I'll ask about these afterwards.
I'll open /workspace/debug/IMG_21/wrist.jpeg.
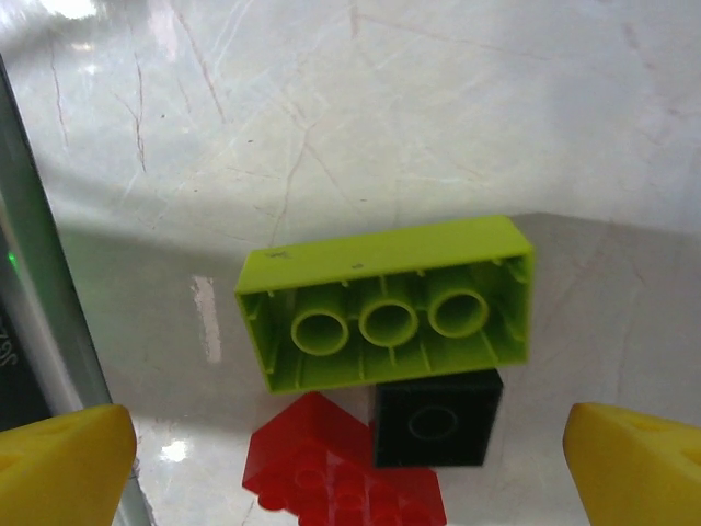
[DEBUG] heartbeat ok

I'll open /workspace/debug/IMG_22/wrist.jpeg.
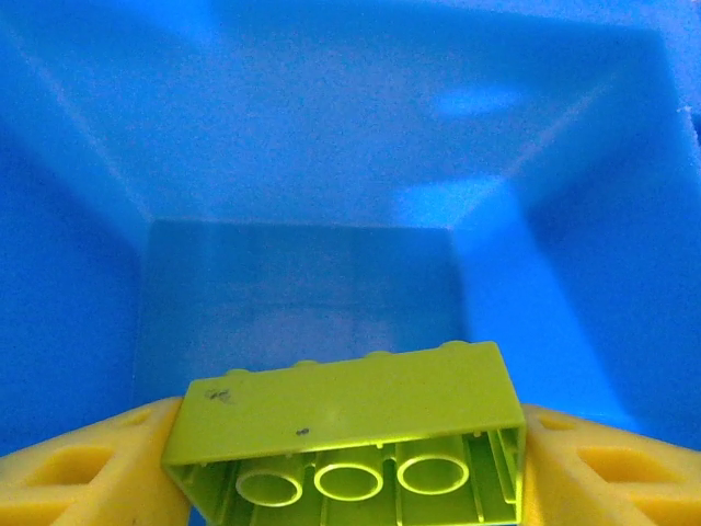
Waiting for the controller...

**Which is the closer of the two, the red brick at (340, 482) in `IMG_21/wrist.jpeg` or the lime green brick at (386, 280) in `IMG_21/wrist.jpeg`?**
lime green brick

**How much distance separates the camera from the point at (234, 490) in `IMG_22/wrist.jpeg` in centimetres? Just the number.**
9.2

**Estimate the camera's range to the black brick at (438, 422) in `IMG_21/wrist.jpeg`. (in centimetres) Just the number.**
11.4

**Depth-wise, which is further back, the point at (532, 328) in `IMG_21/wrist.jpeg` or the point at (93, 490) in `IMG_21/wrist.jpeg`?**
point at (532, 328) in `IMG_21/wrist.jpeg`

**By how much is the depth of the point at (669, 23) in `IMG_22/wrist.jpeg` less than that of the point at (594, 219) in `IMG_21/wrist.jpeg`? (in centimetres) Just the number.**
2.0

